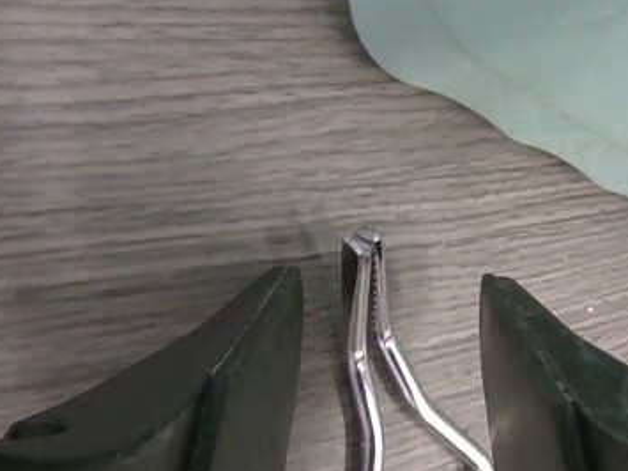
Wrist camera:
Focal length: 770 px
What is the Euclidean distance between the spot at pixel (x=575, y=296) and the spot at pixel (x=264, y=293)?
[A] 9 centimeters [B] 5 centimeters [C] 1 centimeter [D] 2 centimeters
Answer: [A] 9 centimeters
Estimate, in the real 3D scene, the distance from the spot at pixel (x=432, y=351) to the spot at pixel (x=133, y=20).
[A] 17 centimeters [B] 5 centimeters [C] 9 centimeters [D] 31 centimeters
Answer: [C] 9 centimeters
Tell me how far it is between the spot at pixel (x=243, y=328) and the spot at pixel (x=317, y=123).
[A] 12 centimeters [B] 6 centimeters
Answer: [B] 6 centimeters
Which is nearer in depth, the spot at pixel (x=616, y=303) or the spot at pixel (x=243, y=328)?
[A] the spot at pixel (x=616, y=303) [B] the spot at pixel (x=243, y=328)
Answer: [B] the spot at pixel (x=243, y=328)
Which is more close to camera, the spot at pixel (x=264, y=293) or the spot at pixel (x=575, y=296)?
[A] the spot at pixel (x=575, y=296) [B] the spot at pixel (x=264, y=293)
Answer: [B] the spot at pixel (x=264, y=293)
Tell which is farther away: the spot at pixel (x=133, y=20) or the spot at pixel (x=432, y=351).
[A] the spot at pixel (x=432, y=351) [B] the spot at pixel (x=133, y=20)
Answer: [A] the spot at pixel (x=432, y=351)
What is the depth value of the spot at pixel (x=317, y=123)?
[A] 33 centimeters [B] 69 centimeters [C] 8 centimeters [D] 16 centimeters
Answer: [D] 16 centimeters
